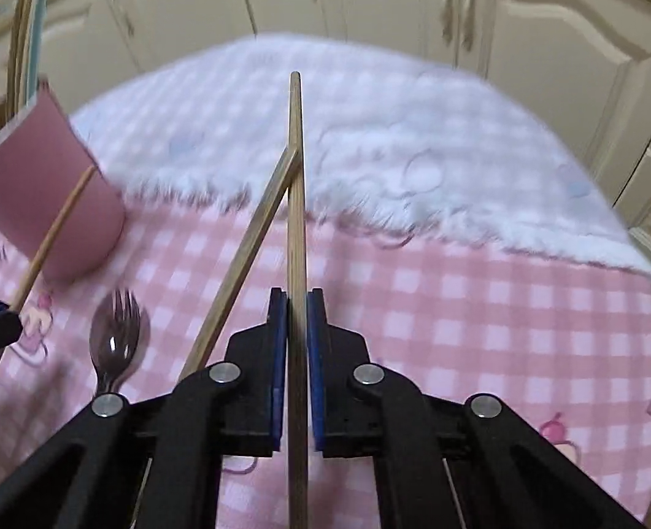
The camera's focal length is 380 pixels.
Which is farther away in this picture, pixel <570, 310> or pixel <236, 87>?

Pixel <236, 87>.

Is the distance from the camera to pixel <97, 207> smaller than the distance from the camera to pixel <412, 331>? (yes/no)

No.

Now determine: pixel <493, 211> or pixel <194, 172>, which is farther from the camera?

Pixel <194, 172>.

